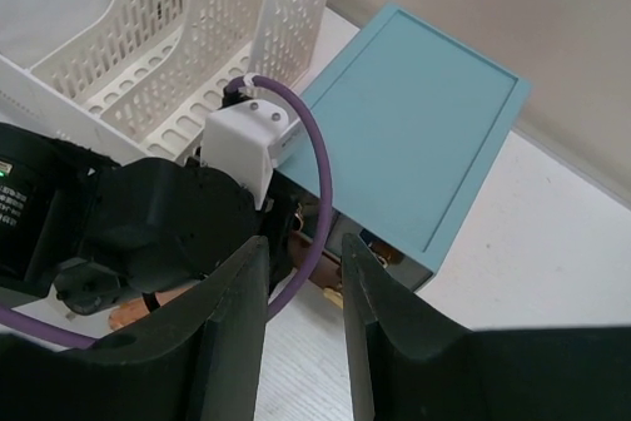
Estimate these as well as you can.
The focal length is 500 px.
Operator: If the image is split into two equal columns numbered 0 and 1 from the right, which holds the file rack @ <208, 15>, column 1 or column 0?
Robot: Column 1.
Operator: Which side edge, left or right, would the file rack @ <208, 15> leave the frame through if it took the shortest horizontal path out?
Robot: Left.
